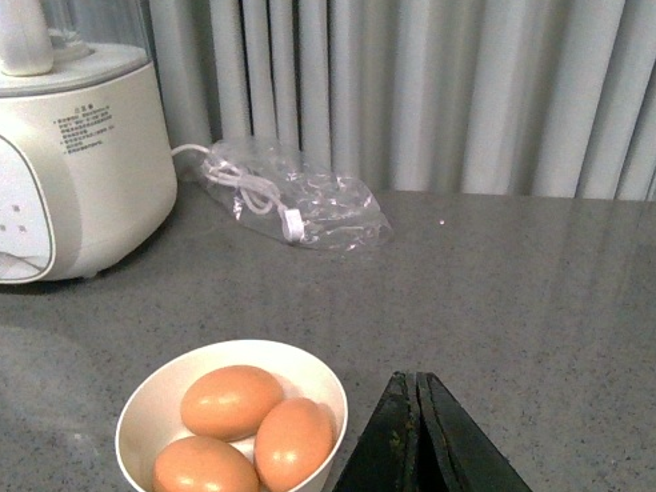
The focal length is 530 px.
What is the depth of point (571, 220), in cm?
60.2
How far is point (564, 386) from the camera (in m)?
0.367
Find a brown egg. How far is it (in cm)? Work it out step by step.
Pixel: (294, 443)
Edge pixels: (258, 475), (323, 410)
Apparent span = √((323 - 258)² + (475 - 410)²) = 92 px
Actual span ≈ 4.7 cm
Depth = focal length · actual span / apparent span = 530 · 4.7 / 92 = 27.1 cm
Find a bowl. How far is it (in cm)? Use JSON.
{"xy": [151, 423], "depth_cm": 29.0}
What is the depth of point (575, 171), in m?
0.655
